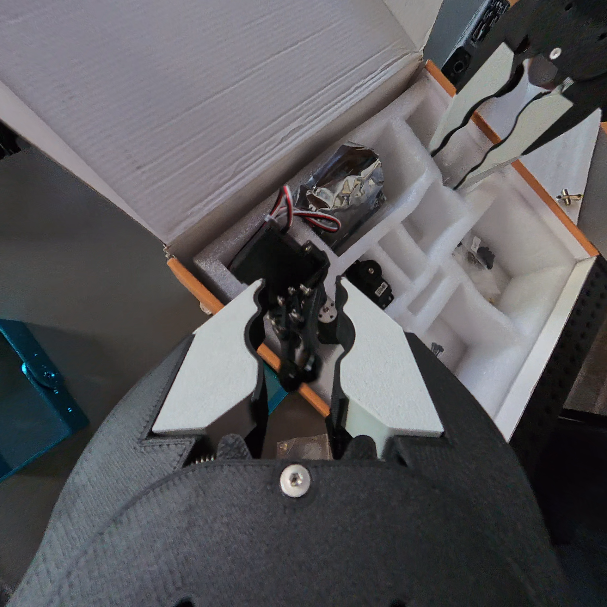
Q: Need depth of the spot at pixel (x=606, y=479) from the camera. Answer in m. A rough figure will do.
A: 0.32 meters
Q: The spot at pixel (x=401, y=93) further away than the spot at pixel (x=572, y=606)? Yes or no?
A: yes
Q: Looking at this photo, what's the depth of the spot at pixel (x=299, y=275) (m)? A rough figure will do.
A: 0.16 meters
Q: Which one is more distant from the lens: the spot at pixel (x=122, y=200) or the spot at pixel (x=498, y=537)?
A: the spot at pixel (x=122, y=200)
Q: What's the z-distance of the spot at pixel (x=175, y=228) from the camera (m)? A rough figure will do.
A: 0.17 meters
